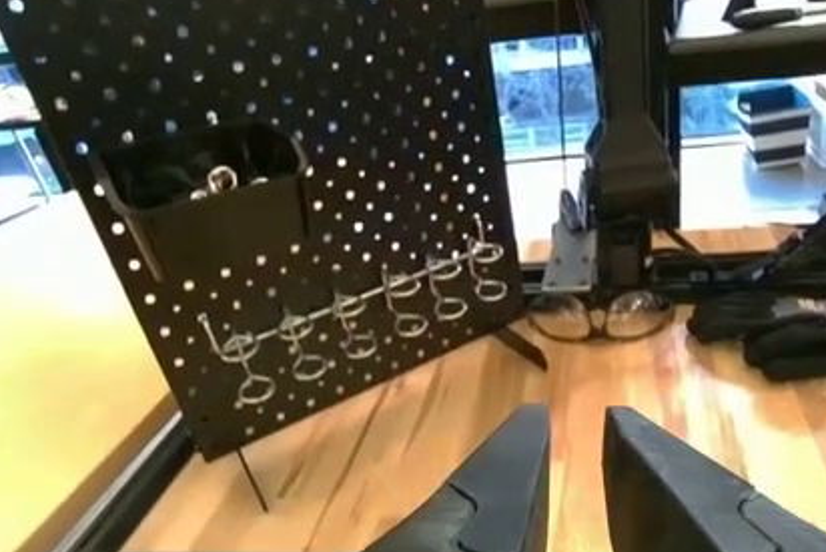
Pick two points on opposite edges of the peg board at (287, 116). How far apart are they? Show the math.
Actual size ≈ 28.7 cm
Endpoints: (88, 208), (482, 28)
Size in pixels = sqrt((482 - 88)^2 + (208 - 28)^2) = 433 px
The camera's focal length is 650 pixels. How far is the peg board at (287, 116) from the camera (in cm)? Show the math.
Depth = focal length * actual size / size in pixels = 650 * 28.7 / 433 = 43.1 cm
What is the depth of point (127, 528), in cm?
47.5
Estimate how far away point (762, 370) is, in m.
0.54
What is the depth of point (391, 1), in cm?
42.7
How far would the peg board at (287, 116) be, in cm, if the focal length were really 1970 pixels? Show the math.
Depth = focal length * actual size / size in pixels = 1970 * 28.7 / 433 = 130.6 cm
